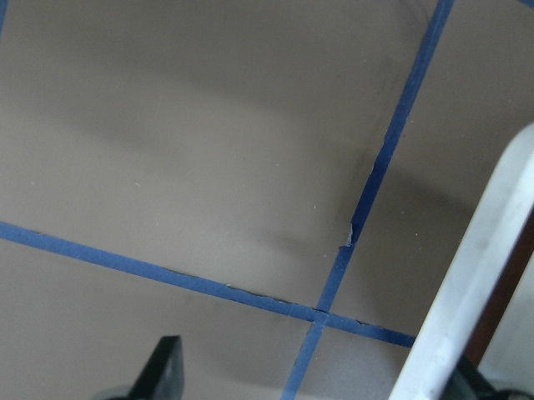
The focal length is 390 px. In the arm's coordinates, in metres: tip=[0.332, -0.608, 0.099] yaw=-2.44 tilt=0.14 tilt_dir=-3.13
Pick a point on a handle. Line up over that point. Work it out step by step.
Handle: pixel (475, 266)
Spot straight below the gripper: (270, 261)
Error right in the picture ~ 0.066 m
Error up in the picture ~ 0.035 m
Picture right, in the arm's axes = (cos(yaw), sin(yaw)) = (cos(-2.44), sin(-2.44)) = (-0.764, -0.645)
Picture up, in the arm's axes = (-sin(yaw), cos(yaw)) = (0.645, -0.764)
Move = error right * picture right + error up * picture up = 0.066 * (-0.764, -0.645) + 0.035 * (0.645, -0.764) = (-0.028, -0.069) m
New position = tip + move = (0.332, -0.608) + (-0.028, -0.069) = (0.304, -0.677) m
Distance to move = sqrt((-0.028)**2 + (-0.069)**2) = 0.074 m
Already lined up (within 0.02 m)? 0.074 >= 0.02, so no
